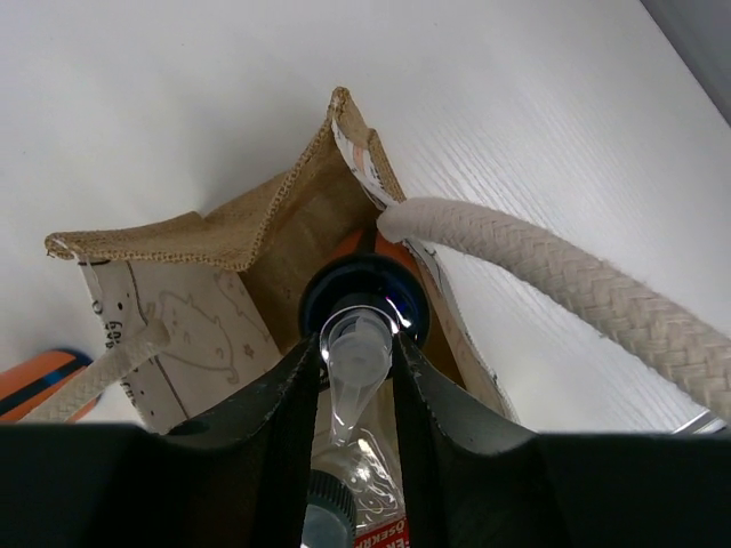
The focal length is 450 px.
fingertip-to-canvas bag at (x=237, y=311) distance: 158 mm
